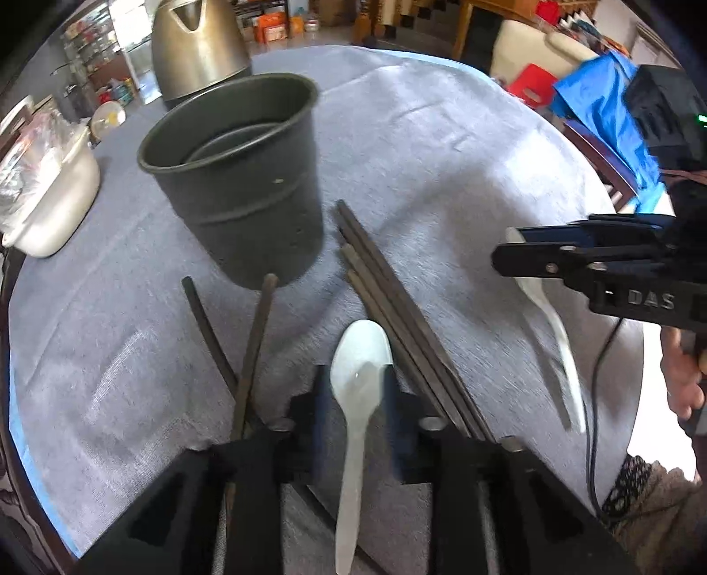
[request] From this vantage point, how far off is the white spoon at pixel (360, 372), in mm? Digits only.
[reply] 138
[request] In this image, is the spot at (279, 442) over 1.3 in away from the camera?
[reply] yes
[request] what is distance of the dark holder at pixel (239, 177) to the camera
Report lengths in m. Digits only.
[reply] 0.080
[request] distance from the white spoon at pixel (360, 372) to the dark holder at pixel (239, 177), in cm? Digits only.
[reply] 10.7
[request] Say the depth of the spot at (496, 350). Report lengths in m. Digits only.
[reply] 0.149
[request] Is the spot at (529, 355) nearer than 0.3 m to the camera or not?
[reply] yes
